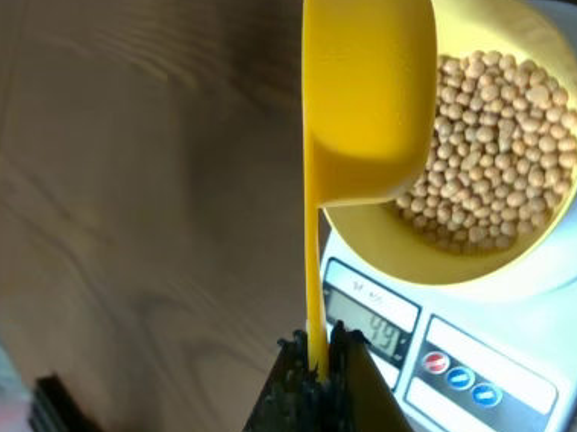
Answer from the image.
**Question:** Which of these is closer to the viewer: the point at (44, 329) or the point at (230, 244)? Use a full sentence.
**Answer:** Depth-wise, of the point at (44, 329) and the point at (230, 244), the nearer is the point at (230, 244).

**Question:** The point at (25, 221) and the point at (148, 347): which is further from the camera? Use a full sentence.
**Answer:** Between the point at (25, 221) and the point at (148, 347), the more distant from the lens is the point at (25, 221).

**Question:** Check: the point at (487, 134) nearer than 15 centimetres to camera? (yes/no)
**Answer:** No

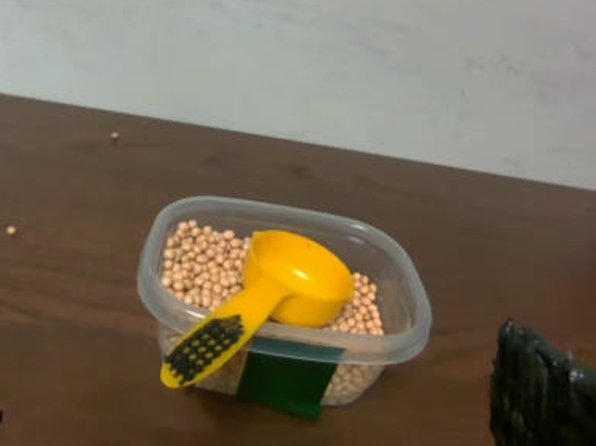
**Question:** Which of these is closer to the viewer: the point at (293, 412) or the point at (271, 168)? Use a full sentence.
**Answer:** Depth-wise, of the point at (293, 412) and the point at (271, 168), the nearer is the point at (293, 412).

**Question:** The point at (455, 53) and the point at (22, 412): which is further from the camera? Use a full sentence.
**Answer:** Between the point at (455, 53) and the point at (22, 412), the more distant from the lens is the point at (455, 53).

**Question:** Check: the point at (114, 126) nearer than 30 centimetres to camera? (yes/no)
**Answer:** No

